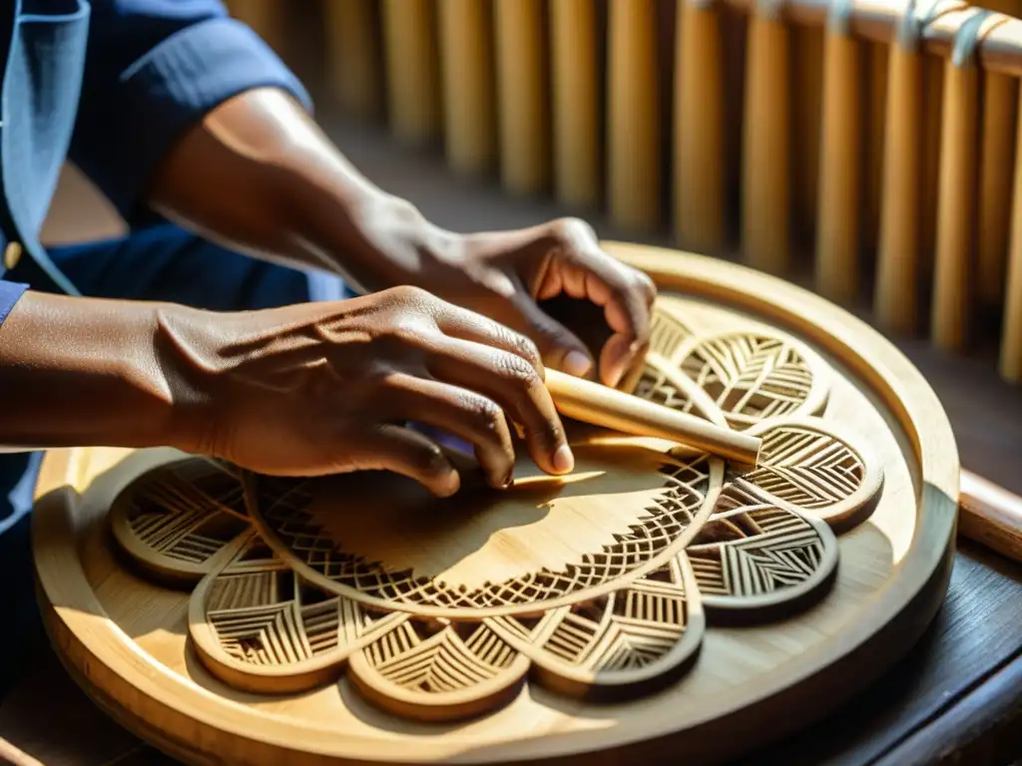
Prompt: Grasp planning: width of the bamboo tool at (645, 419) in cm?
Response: 1.4

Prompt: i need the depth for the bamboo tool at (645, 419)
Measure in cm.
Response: 82.0

